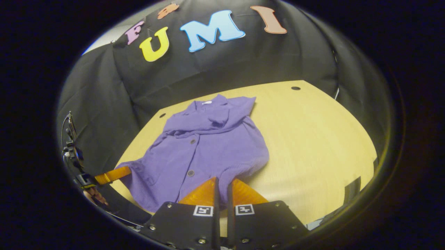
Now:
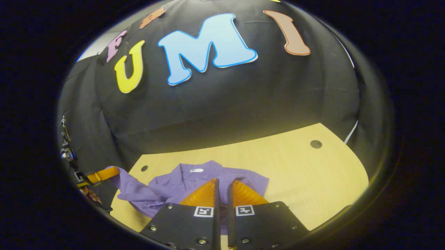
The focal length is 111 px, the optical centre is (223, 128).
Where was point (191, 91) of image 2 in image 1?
[205, 54]
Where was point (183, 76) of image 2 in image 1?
[199, 46]
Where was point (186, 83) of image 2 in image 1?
[201, 50]
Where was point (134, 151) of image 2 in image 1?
[150, 110]
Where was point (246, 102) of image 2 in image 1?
[240, 60]
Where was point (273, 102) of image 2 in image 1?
[259, 60]
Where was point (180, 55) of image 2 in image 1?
[197, 34]
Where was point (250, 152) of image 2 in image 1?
[244, 91]
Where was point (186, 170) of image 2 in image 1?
[198, 104]
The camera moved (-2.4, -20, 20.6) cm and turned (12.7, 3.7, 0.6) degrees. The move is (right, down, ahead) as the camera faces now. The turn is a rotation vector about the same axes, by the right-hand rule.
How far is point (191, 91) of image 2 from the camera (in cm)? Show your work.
Match in image 1: (205, 54)
Lens distortion: too large to triangulate
Depth ≈ 37.9 cm
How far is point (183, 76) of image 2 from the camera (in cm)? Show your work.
Match in image 1: (199, 46)
Lens distortion: too large to triangulate
Depth ≈ 35.0 cm
